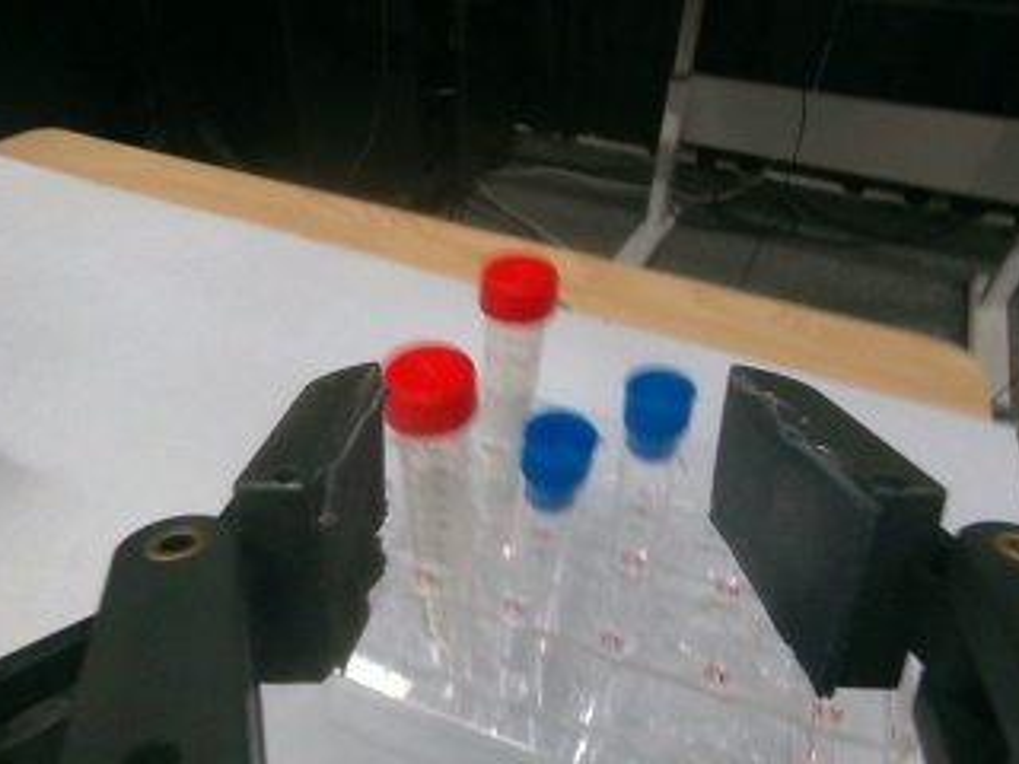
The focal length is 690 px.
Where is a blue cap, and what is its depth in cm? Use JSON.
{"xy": [660, 389], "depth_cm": 16.0}
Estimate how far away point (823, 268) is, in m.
1.652
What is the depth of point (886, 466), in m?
0.070
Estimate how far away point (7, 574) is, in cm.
25.6
